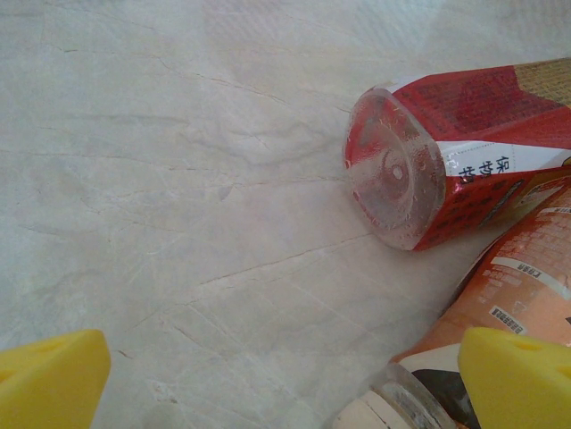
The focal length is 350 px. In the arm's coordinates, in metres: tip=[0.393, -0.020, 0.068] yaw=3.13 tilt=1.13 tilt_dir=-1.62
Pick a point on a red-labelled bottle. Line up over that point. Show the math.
Red-labelled bottle: pixel (464, 161)
Going straight down, the gripper lands at: (271, 391)
Gap right in the image ≈ 0.063 m
Gap up in the image ≈ 0.062 m
Image right, in the arm's axes = (cos(yaw), sin(yaw)) = (cos(3.13), sin(3.13)) = (-1.000, 0.012)
Image up, in the arm's axes = (-sin(yaw), cos(yaw)) = (-0.012, -1.000)
Move = gap right × image right + gap up × image up = 0.063 × (-1.000, 0.012) + 0.062 × (-0.012, -1.000) = (-0.064, -0.061) m
New position = tip + move = (0.393, -0.020) + (-0.064, -0.061) = (0.329, -0.081) m
Length of the move = √((-0.064)² + (-0.061)²) = 0.088 m
Already lined up (within 0.02 m)? 0.088 ≥ 0.02, so no
